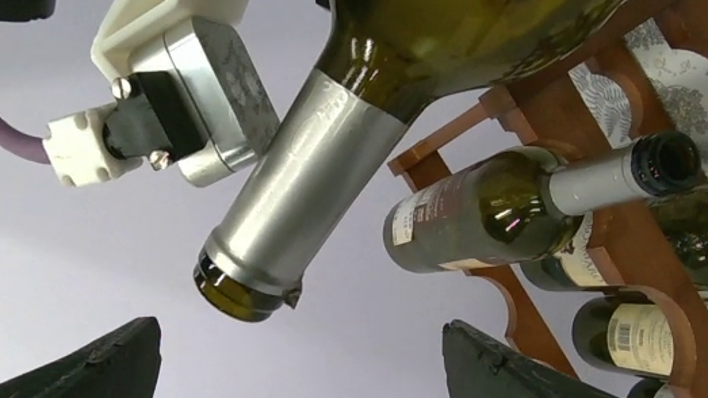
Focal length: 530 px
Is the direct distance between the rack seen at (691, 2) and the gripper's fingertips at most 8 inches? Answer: Nope.
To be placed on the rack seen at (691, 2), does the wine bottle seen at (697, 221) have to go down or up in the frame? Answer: Up.
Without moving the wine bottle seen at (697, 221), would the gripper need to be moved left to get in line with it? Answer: Nope.
